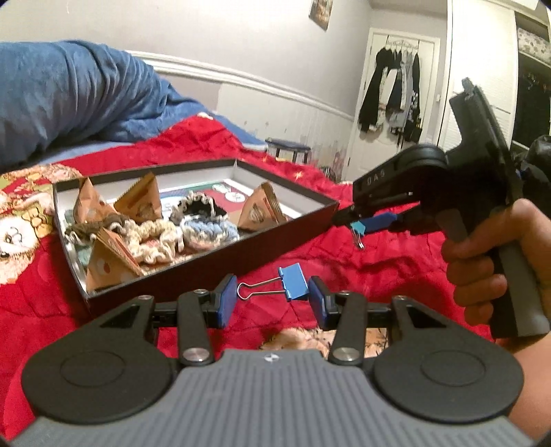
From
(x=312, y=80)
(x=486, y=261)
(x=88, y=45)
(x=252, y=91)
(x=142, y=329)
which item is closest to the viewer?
(x=142, y=329)

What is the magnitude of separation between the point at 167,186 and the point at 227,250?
0.705 feet

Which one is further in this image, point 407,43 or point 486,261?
point 407,43

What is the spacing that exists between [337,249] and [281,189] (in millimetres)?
151

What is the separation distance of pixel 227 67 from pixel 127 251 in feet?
4.831

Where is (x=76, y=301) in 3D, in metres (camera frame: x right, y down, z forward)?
(-0.151, 0.064, 0.147)

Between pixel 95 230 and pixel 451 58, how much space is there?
2.709 metres

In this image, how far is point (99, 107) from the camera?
0.518 metres

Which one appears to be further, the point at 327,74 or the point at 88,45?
the point at 327,74

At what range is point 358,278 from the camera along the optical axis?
10.06 inches

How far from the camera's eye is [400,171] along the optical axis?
168mm

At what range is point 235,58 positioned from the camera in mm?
1319

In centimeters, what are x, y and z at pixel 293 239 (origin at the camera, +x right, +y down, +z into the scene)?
(2.3, 2.2, 28.1)

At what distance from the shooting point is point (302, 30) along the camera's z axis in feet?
5.339

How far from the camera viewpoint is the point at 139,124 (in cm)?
67.1

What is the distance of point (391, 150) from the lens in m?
2.726

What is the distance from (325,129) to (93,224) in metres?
2.542

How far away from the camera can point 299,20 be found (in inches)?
61.01

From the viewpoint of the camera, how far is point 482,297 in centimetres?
12.6

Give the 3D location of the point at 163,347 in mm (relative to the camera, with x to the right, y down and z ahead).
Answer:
(-71, 83, 140)

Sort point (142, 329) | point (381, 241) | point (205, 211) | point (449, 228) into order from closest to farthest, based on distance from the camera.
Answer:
point (142, 329) → point (449, 228) → point (205, 211) → point (381, 241)

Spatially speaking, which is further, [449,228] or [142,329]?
[449,228]

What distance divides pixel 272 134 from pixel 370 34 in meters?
2.229
